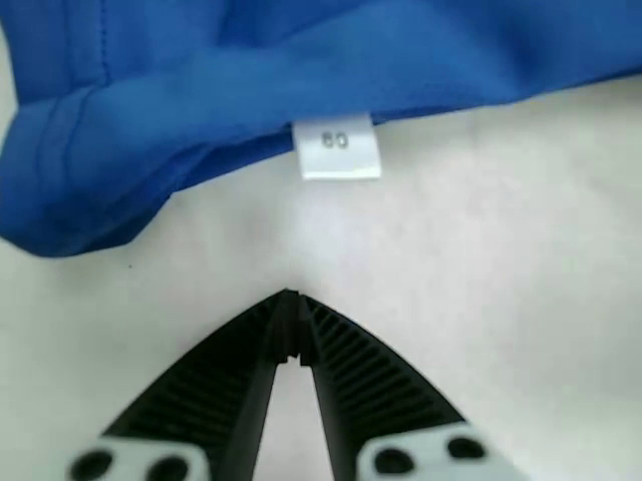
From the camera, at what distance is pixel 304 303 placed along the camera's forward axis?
12.0 centimetres

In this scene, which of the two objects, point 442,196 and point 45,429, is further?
point 45,429

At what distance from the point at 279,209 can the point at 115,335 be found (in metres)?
0.063

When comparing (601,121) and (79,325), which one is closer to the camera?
(601,121)

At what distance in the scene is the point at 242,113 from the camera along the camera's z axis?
9.0cm

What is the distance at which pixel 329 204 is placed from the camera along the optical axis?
11.9cm

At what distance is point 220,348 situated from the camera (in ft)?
0.338

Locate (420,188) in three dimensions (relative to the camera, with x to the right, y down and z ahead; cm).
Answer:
(2.5, -1.3, 11.5)

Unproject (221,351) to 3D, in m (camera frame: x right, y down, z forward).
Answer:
(-0.022, 0.025, 0.102)

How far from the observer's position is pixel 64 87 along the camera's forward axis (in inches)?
3.76

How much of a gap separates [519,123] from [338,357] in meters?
0.070

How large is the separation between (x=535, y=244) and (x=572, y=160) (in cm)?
2.2

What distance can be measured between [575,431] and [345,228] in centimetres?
8.8

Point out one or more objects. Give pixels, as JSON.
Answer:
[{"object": "blue shirt", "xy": [301, 59]}]

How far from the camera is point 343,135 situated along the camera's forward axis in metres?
0.096

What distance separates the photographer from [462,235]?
11.7cm

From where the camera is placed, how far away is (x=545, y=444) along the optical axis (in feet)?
0.429
